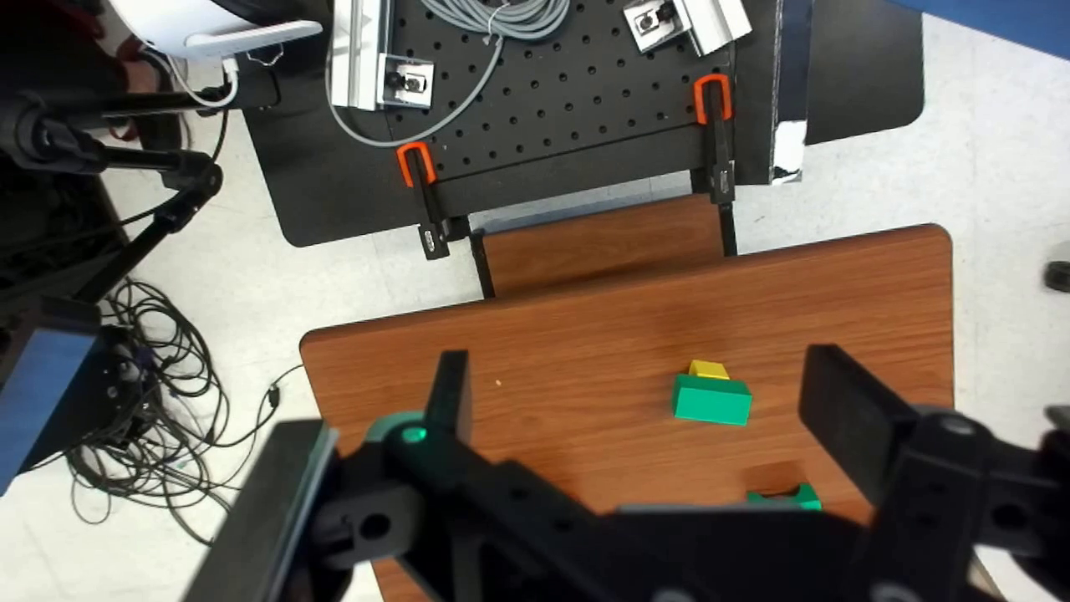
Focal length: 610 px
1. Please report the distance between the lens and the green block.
~20.5 inches
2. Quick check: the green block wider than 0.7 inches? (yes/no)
yes
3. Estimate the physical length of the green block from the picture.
~2.5 inches
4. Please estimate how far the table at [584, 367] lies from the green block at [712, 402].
~4.9 inches
